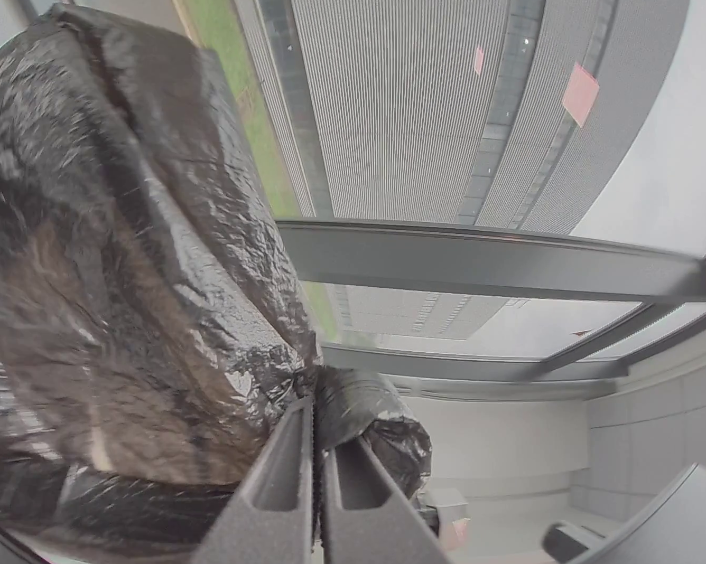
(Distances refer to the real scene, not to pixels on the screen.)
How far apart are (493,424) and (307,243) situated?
78.78 inches

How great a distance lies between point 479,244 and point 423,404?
173.8cm

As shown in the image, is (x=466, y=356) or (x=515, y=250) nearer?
(x=515, y=250)

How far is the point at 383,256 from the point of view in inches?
28.63

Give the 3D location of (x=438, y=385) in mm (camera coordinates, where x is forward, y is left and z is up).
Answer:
(2096, -682, -814)

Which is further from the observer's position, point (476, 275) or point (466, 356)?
point (466, 356)

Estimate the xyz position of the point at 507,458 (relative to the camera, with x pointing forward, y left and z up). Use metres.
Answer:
(1.680, -1.131, -1.257)

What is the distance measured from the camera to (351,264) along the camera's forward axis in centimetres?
72.1

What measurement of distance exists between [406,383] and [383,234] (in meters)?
1.72

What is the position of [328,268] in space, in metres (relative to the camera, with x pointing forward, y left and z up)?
(0.718, 0.065, 0.034)

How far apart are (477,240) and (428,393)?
1734 millimetres

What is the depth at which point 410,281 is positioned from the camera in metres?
0.71

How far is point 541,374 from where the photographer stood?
1778 millimetres

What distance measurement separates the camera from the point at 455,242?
2.414 ft

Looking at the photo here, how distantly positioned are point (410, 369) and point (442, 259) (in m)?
1.44

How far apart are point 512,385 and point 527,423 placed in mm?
335

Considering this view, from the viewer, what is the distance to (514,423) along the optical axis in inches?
71.77

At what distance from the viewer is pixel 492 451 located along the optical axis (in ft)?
5.70

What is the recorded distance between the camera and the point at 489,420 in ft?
6.18

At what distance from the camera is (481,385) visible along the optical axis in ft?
6.36
